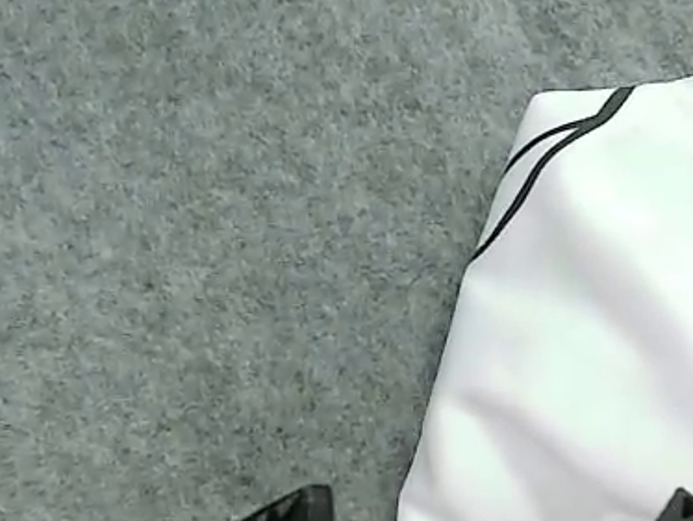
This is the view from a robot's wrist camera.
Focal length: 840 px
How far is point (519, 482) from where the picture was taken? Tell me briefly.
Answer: 0.192 m.
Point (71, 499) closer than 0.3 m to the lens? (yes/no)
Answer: Yes.
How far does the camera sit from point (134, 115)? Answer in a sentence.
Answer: Point (134, 115) sits about 0.242 m away.
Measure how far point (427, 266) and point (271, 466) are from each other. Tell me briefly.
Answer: Around 0.070 m.
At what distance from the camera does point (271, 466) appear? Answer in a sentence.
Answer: I'd say 0.228 m.
